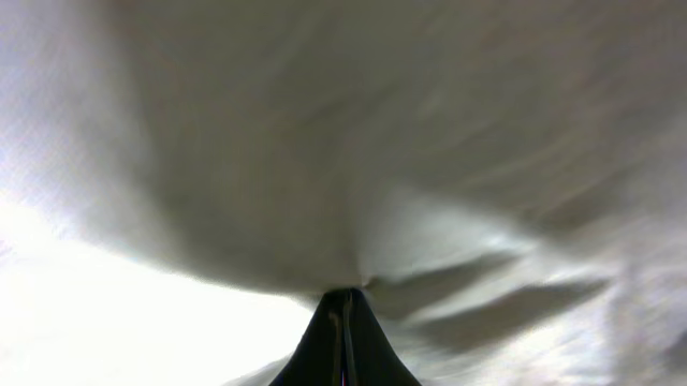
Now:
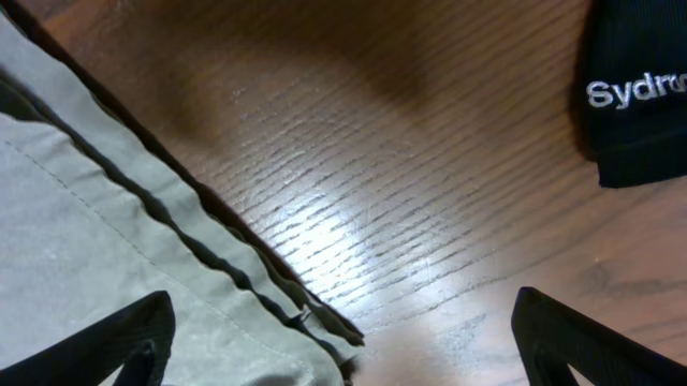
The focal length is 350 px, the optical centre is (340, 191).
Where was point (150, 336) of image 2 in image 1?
on the gripper
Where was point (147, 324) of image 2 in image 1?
on the gripper
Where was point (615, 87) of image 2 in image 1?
out of view
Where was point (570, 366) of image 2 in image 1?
on the gripper
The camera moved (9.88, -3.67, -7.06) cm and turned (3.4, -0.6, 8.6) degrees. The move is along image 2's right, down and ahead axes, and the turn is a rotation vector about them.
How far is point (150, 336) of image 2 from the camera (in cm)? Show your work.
Match in image 1: it moves with the camera, so can't triangulate
Depth by eye ≈ 8.4 cm
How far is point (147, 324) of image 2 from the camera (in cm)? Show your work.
Match in image 1: it moves with the camera, so can't triangulate
Depth by eye ≈ 8.2 cm
